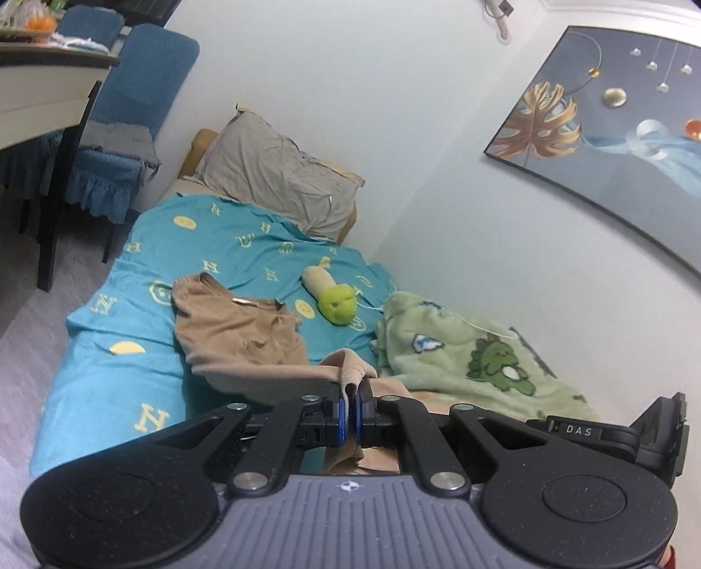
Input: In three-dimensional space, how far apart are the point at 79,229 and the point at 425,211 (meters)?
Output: approx. 1.728 meters
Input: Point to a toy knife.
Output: no toy knife in this image
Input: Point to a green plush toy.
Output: 334,299
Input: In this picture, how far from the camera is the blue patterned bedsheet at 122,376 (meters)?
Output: approx. 0.398 meters
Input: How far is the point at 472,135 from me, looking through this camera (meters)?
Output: approx. 1.590 meters
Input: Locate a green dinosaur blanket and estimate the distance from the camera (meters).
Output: 473,358, 0.753 meters
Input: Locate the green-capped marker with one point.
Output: green-capped marker not found
